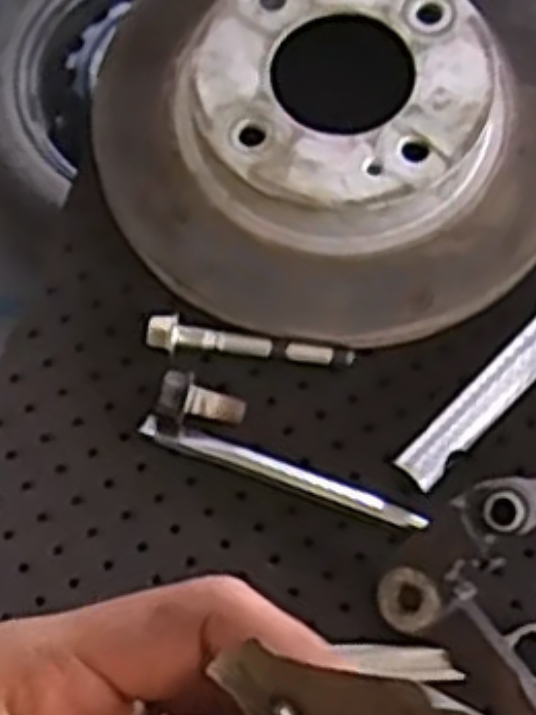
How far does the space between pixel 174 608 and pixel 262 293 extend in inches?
12.66

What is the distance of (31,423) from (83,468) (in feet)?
0.106

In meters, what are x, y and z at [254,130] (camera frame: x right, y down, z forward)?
(-0.006, -0.099, 0.546)

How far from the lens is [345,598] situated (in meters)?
0.503

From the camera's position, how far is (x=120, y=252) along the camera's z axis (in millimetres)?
568

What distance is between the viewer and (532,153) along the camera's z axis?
565 millimetres

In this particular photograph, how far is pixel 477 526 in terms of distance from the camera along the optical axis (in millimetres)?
469

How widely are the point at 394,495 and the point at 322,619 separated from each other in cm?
6.2

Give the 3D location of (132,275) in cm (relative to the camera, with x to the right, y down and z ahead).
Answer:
(-6.2, -3.8, 56.4)

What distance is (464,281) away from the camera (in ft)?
1.778

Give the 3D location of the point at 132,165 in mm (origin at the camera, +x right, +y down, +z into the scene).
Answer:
(-63, -89, 574)

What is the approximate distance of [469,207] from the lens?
21.89 inches

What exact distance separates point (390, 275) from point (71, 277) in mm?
146

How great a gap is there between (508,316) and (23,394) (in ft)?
0.723

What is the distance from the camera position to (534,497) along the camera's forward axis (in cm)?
46.2

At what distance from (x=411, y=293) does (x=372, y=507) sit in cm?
9.8

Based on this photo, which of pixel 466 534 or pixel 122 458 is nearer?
pixel 466 534

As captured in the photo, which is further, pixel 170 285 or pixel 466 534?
pixel 170 285

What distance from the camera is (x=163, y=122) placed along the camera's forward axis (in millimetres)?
579

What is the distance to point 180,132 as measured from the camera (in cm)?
57.0
